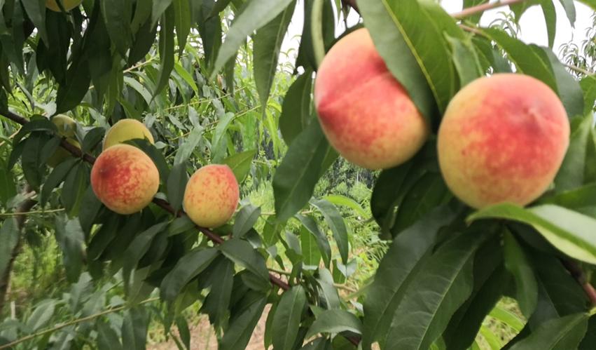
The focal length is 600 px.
### Longest side of the peach at (366,106) — how long? No need to be exact.
7 centimeters

### Need the closer of the peach at (366,106) and the green leaf at (299,171) to the camera.
The peach

### Compute the norm of the vector from the peach at (366,106) to the green leaf at (299,171). No need to be exact.
7 centimeters

